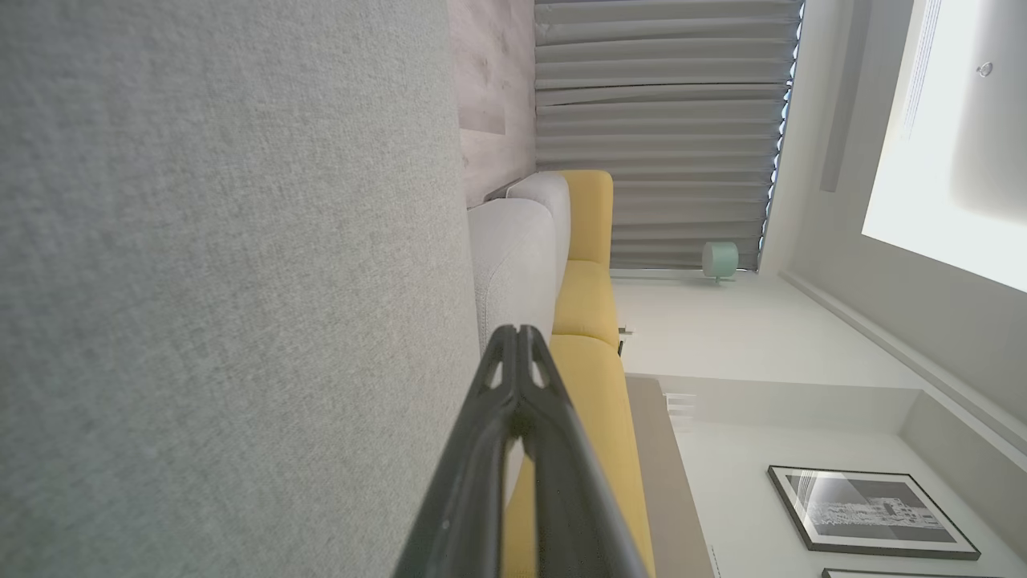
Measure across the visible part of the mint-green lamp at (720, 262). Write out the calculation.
Real span ≈ 31.9 cm
Edges: (720, 242), (720, 282)
Span in the image = 282 − 242 = 40 px
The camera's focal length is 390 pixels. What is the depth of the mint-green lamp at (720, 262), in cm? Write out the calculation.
Distance = focal length × real span ÷ span in the image = 390 × 31.9 ÷ 40 = 311.0 cm
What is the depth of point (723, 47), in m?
3.01
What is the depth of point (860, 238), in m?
2.60
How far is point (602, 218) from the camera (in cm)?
279.2
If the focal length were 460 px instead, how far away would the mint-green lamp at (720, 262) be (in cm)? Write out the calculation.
Distance = focal length × real span ÷ span in the image = 460 × 31.9 ÷ 40 = 366.9 cm
